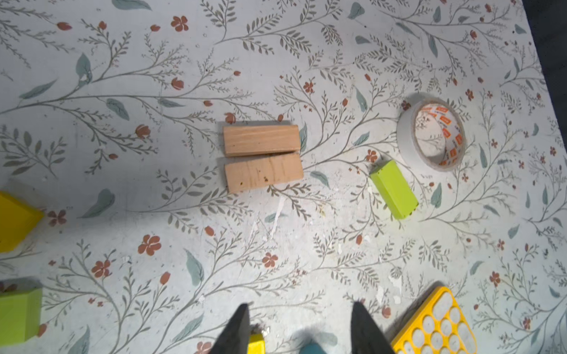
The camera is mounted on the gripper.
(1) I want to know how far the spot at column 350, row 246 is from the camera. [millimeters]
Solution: Approx. 261 millimeters
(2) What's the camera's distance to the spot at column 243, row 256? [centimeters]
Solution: Approx. 23.1 centimeters
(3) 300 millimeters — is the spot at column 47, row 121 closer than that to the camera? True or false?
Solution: True
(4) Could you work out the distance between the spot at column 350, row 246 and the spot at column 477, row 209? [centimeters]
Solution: Approx. 20.7 centimeters
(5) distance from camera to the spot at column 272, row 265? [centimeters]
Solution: Approx. 23.6 centimeters
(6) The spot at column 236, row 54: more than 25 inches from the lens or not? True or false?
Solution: False
